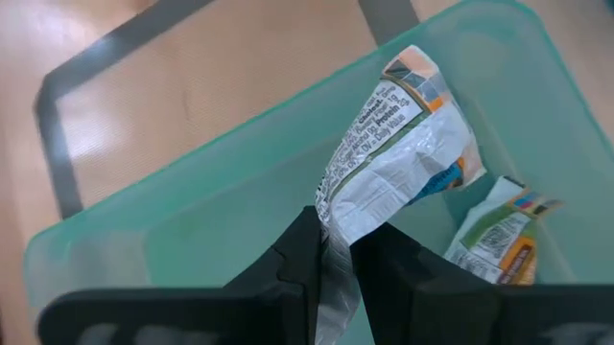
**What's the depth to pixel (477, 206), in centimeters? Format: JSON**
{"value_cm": 15.3}

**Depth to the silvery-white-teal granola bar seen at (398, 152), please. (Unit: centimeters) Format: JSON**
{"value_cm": 7.7}

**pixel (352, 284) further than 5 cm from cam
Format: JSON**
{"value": true}

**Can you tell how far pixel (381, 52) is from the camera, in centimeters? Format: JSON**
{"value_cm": 17.7}

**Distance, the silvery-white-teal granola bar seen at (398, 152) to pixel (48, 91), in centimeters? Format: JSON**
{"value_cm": 31.2}

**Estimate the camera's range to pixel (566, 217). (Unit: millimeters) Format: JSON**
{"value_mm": 148}

